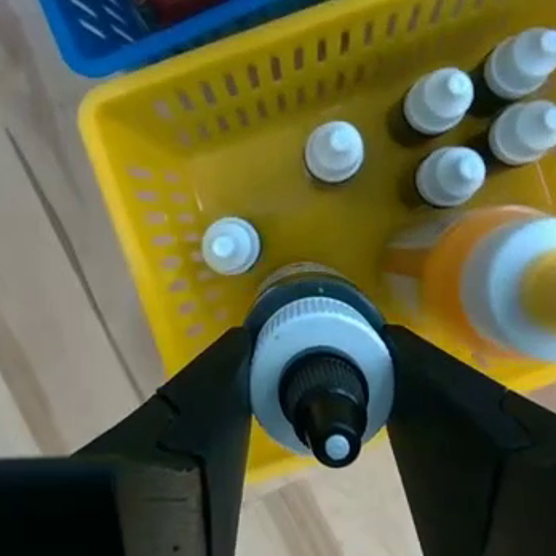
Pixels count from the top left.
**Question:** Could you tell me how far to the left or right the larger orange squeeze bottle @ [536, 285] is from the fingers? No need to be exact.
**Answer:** Right 3 cm

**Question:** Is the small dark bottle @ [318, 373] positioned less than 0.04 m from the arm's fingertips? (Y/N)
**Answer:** Y

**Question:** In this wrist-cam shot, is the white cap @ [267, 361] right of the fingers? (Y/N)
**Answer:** N

